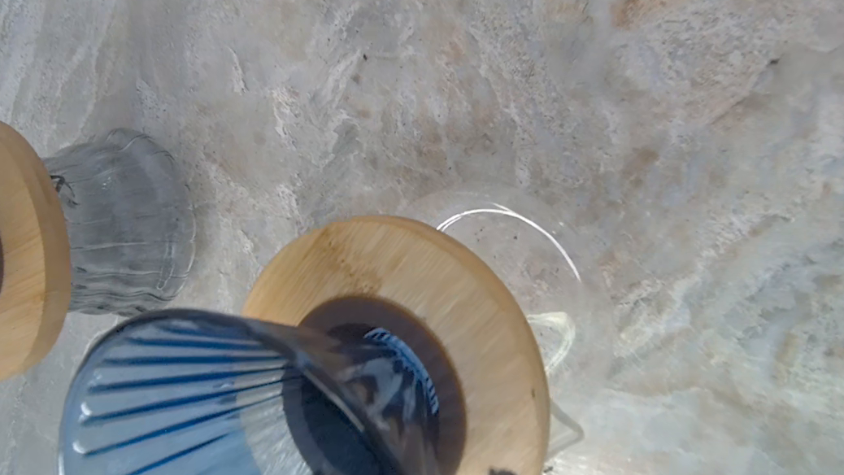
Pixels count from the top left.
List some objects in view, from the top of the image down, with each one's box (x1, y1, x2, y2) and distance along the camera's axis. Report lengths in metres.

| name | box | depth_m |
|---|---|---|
| clear glass cup | [44, 129, 195, 316] | 0.303 |
| clear glass cup | [403, 186, 613, 458] | 0.257 |

